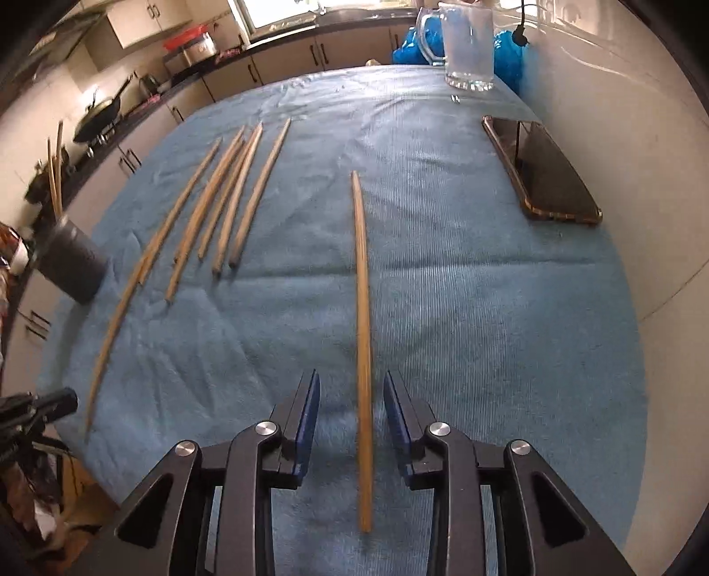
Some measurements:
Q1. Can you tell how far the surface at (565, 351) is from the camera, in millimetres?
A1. Approx. 118 mm

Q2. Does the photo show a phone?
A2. Yes

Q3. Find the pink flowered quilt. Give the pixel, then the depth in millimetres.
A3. Not in frame

